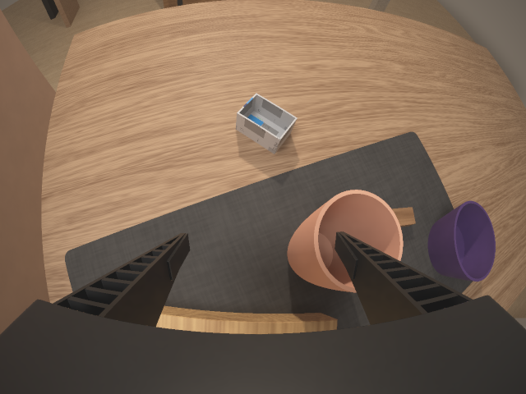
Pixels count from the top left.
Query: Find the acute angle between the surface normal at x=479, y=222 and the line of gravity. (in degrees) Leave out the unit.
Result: 80
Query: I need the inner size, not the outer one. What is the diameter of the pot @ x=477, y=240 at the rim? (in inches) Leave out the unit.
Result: 4.5
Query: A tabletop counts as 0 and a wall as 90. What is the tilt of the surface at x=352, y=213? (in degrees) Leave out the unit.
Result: 88
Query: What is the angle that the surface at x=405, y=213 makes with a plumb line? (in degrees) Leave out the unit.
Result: 90
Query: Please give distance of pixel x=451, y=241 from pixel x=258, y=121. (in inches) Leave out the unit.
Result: 12.6
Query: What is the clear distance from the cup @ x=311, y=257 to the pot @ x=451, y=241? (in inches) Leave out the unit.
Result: 5.8
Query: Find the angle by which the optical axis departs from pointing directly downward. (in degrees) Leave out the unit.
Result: 19
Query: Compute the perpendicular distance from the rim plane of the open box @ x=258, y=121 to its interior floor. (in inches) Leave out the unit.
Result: 1.5
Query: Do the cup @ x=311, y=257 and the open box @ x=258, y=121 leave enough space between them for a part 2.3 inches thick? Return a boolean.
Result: true
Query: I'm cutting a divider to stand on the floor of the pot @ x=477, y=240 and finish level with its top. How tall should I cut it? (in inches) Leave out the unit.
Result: 2.4
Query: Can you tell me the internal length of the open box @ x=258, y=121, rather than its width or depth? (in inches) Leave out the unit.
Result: 2.4
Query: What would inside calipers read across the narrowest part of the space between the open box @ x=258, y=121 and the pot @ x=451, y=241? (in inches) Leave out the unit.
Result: 10.2
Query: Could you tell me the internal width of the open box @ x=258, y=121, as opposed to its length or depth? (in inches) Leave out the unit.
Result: 1.6
